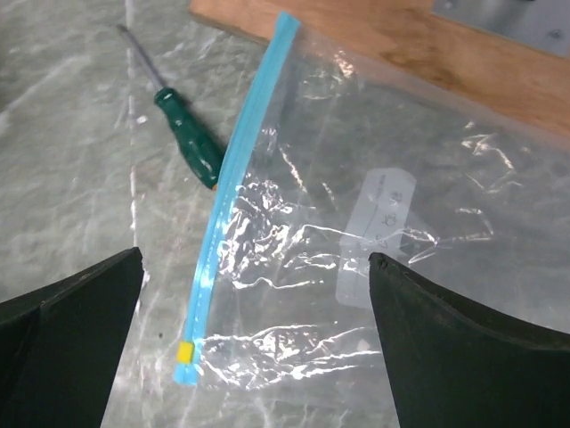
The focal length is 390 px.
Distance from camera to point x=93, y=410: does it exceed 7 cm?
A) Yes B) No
A) Yes
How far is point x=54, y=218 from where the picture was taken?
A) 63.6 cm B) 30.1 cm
B) 30.1 cm
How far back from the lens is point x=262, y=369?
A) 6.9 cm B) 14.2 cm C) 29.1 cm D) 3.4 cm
C) 29.1 cm
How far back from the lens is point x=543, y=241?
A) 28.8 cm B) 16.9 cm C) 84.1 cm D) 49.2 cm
A) 28.8 cm
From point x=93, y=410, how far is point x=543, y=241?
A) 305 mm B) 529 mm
A) 305 mm
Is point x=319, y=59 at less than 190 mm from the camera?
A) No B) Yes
A) No
